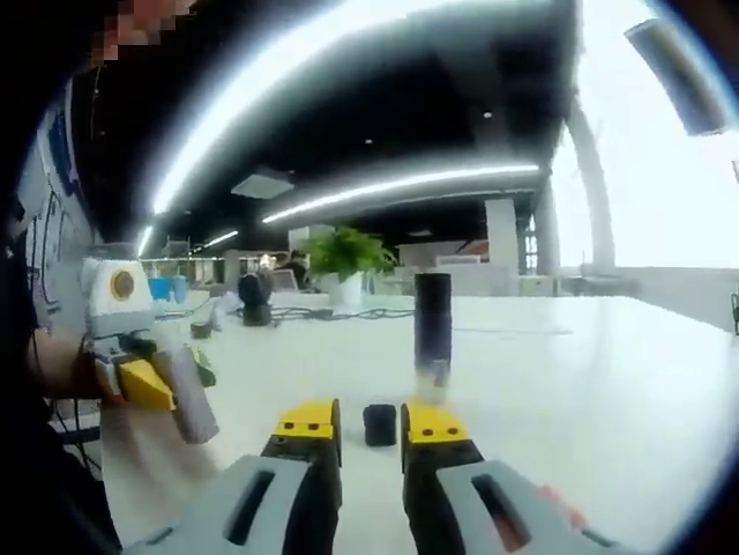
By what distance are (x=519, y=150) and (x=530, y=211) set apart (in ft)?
7.73

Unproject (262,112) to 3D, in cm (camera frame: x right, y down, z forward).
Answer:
(-132.0, -195.4, 200.5)

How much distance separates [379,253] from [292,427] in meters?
0.90

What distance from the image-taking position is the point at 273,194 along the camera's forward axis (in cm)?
385.7

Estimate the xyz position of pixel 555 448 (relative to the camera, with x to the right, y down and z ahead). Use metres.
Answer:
(0.124, 0.114, 0.111)

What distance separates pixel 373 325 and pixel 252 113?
2.83 m

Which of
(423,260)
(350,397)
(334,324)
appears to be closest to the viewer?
(350,397)

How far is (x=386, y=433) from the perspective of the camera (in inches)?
6.09

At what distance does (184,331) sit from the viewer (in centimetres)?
48.9

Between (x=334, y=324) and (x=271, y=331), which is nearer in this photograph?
(x=271, y=331)

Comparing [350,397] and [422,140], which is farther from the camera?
[422,140]

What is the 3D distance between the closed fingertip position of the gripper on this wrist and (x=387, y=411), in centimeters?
4.8

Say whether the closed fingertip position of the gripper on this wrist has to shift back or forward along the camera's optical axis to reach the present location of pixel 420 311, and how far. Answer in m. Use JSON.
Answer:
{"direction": "forward", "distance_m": 0.084}

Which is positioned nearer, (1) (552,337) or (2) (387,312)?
(1) (552,337)

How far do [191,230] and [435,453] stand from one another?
21.144ft

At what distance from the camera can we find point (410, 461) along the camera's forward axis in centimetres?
6.4

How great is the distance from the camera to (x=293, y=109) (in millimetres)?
2079

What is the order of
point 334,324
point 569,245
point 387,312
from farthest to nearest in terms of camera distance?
point 569,245, point 387,312, point 334,324

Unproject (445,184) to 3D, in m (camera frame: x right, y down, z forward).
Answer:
(1.229, -1.938, 4.259)

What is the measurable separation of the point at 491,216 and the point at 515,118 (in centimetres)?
281.4

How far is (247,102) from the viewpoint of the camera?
5.762ft

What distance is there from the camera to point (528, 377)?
237 millimetres

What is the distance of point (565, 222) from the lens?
2.83 m

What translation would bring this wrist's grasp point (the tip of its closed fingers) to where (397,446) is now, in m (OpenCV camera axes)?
(0.001, 0.061, 0.024)

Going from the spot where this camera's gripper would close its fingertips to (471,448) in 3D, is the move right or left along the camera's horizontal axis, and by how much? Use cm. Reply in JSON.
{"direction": "right", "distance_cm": 2.0}

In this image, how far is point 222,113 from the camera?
1.77 metres

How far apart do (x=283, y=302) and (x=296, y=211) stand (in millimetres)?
4081
